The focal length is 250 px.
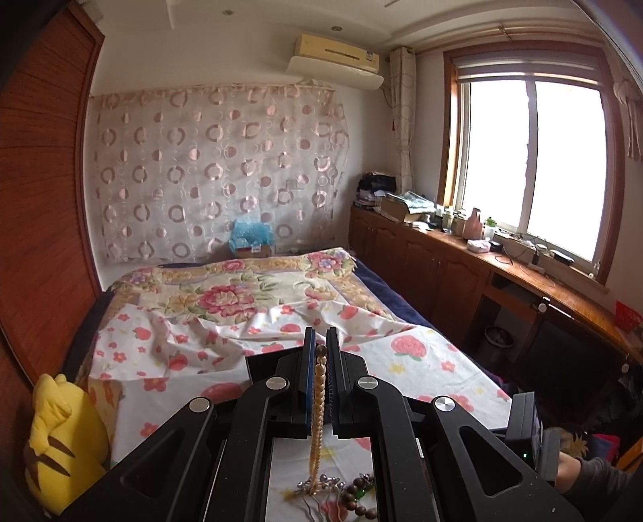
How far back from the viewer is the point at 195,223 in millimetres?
1848

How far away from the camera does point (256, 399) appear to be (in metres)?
0.07

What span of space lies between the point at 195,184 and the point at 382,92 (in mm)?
2010

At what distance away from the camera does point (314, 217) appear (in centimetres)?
223.6

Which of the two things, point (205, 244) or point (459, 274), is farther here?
point (205, 244)

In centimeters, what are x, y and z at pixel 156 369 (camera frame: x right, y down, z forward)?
(-53.7, 31.4, 63.4)

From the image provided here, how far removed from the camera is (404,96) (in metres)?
1.72

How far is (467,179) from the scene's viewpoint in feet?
5.71

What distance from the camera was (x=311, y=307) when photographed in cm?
105.7

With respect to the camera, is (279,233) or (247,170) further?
(279,233)

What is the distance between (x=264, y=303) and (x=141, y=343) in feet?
1.90

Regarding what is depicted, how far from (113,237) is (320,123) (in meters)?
2.07

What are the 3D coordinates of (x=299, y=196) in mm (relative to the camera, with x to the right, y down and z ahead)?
(-194, -677, 2120)

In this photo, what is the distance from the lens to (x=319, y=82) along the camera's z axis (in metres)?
1.74

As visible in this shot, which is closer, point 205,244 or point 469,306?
point 469,306

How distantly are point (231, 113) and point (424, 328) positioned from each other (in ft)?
6.57

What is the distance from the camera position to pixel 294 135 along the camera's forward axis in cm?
187.2
